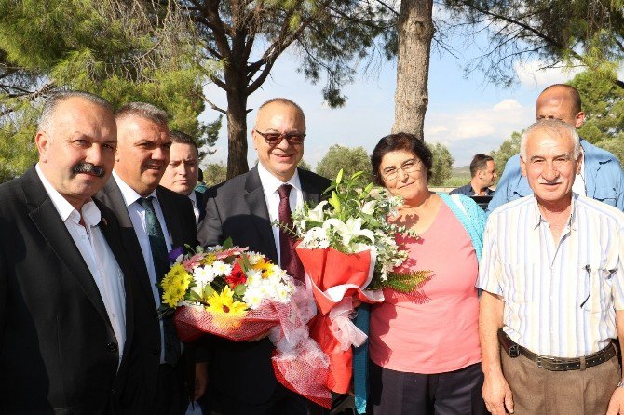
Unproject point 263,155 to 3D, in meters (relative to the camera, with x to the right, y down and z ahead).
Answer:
(-0.29, -0.31, 3.02)

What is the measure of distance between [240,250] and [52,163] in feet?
3.00

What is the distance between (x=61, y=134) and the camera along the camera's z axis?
2.03 meters

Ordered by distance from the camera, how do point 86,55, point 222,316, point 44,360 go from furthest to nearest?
point 86,55 > point 222,316 > point 44,360

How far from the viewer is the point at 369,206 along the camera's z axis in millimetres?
2633

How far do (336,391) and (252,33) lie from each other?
6939mm

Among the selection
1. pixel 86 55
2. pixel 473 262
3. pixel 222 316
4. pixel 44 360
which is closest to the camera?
pixel 44 360

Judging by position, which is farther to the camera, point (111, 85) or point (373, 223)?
point (111, 85)

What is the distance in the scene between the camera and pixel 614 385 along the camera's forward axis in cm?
245

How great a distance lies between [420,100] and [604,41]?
256 cm

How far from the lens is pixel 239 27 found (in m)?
8.69

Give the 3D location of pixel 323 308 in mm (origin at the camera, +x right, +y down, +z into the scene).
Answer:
(58, 504, 2535)

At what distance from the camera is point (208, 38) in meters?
9.96

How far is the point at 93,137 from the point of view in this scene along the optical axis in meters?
2.08

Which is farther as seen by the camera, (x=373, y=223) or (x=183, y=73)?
(x=183, y=73)

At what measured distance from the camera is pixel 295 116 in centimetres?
301

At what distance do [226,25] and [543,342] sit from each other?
8589 millimetres

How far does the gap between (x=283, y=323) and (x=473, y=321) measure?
3.70ft

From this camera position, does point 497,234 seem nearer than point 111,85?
Yes

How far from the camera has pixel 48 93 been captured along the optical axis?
5887mm

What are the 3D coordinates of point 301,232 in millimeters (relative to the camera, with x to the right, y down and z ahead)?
(-56, 129, 2650)

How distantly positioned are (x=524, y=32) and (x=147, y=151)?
724 centimetres

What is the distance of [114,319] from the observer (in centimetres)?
207
